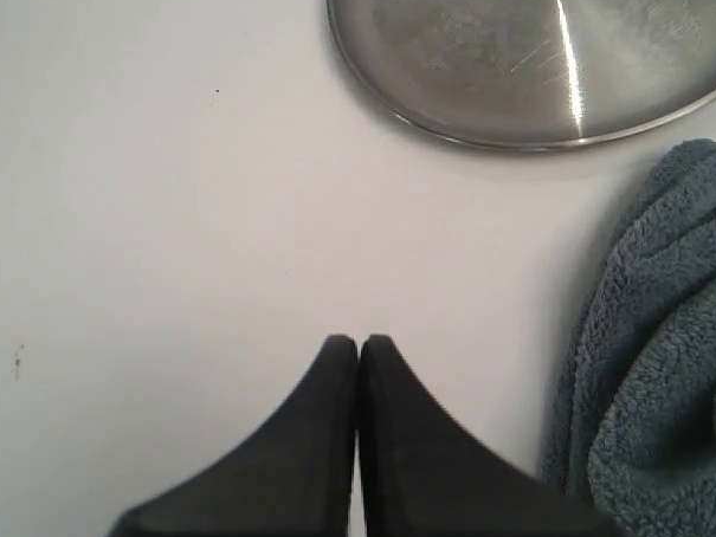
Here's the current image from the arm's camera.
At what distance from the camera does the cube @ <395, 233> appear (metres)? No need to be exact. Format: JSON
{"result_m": null}

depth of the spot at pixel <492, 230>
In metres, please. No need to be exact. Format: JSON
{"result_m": 0.29}

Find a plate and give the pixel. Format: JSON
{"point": [505, 56]}

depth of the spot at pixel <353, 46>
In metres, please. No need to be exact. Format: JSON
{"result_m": 0.34}

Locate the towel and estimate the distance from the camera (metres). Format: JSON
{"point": [653, 363], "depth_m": 0.20}

